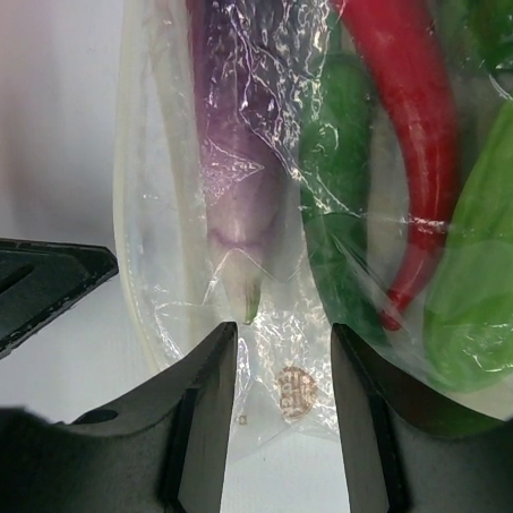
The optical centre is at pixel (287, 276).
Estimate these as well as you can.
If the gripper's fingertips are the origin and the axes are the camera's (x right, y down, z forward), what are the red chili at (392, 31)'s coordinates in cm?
3.9, -10.7, 0.8

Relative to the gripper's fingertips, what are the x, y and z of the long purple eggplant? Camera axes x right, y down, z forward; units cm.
-1.9, -8.6, 2.6

